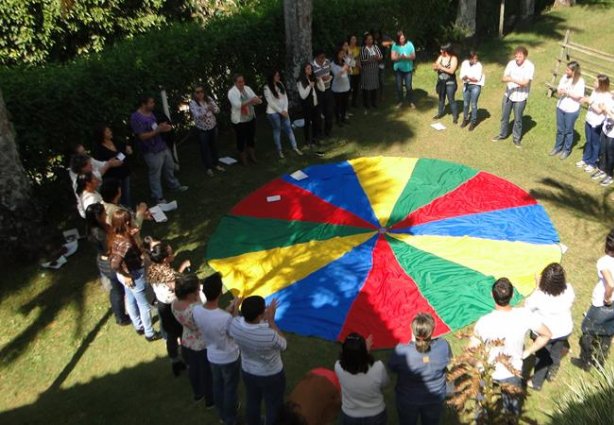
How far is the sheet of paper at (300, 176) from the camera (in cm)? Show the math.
Edges: (289, 175), (308, 176)
Actual size ≈ 34.7 cm
Size in pixels = √((308 - 289)² + (176 - 175)²) = 19 px
Focal length ≈ 580 px
Distance from the camera = focal length · actual size / size in pixels = 580 · 34.7 / 19 = 1059.3 cm
